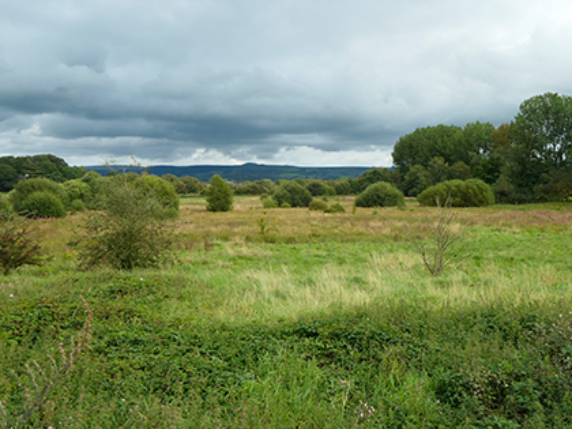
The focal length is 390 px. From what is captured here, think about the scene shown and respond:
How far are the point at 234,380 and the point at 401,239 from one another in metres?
16.6

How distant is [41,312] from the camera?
6.70 metres

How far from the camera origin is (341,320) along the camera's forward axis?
6310 mm

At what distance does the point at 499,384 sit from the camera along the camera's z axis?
4.18 m

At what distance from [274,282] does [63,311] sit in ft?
15.3

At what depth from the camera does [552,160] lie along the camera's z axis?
5497 cm

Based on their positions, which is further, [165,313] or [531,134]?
[531,134]

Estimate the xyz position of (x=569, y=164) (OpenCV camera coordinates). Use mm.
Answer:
(39865, -7051, 52560)

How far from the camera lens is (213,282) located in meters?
10.2

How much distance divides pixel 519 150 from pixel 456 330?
6149cm

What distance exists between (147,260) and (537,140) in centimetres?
6098

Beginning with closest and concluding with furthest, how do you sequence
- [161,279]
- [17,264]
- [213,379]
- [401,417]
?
[401,417] → [213,379] → [161,279] → [17,264]

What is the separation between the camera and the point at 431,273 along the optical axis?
11.3 m

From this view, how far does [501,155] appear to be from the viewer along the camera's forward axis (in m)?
59.9

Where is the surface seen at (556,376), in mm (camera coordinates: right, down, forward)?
(2857, 1714, 3953)

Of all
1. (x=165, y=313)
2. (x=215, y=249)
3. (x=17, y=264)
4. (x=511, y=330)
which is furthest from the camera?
(x=215, y=249)

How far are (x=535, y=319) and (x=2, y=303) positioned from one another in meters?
9.11

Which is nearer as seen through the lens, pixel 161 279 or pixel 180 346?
pixel 180 346

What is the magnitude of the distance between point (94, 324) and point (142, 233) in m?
6.28

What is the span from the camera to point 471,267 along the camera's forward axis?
1243 cm

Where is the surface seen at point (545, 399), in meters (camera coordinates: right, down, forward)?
(2.65, 1.89, 3.82)

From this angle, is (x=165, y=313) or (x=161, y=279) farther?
(x=161, y=279)

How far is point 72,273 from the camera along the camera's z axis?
11270 millimetres
